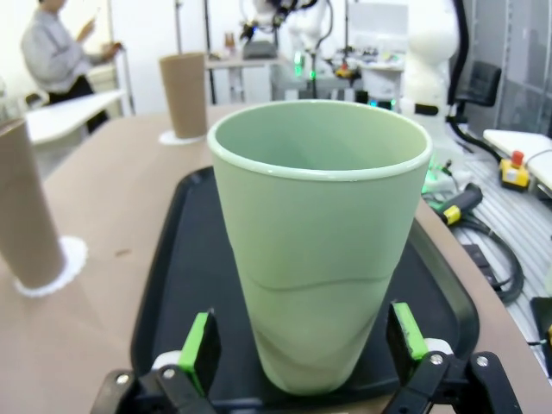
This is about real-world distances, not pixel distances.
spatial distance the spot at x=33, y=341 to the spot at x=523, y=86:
3654 mm.
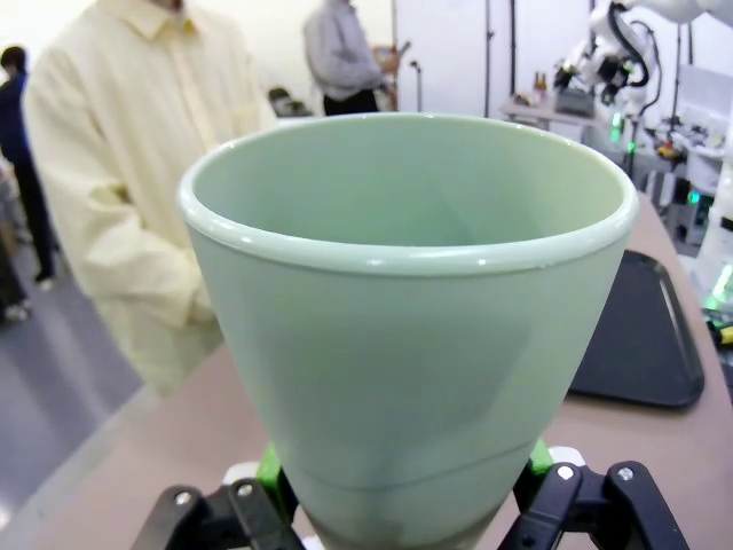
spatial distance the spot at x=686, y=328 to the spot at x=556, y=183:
491 mm.
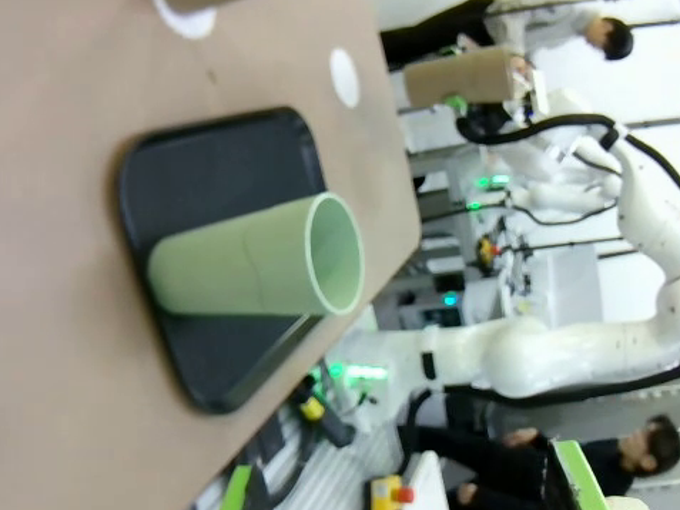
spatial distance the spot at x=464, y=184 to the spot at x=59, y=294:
2327 mm.
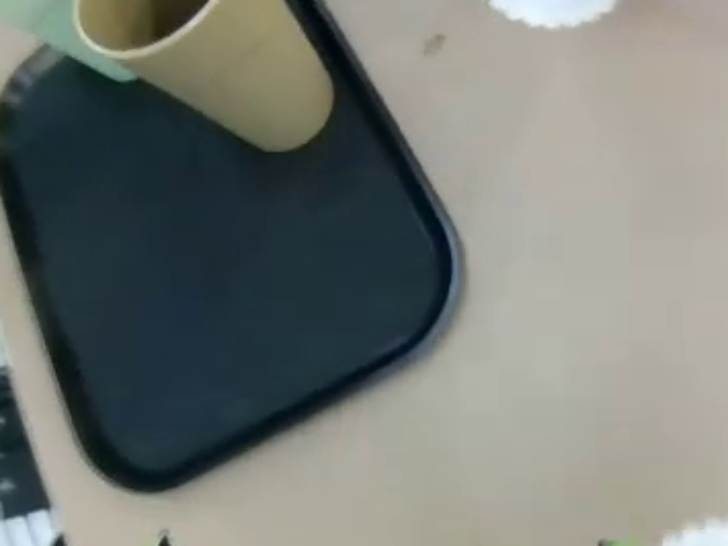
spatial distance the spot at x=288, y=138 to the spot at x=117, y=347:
169 mm.
